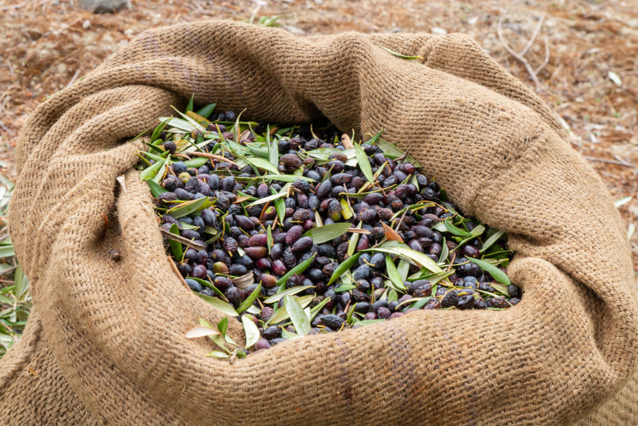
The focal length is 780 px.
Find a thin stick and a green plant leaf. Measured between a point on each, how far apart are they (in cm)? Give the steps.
Thin stick: at (524, 51), depth ~ 125.4 cm
Green plant leaf: at (407, 255), depth ~ 63.5 cm
Offset across the image ~ 39.0 cm
Depth offset = 125.4 - 63.5 = 61.9 cm
Total distance = sqrt(offset across the image**2 + depth offset**2) = sqrt(39.0**2 + 61.9**2) = 73.2 cm
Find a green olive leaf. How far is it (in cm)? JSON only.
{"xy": [286, 293], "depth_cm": 62.3}
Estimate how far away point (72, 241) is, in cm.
59.4
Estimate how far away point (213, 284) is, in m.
0.620
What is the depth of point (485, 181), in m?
0.675
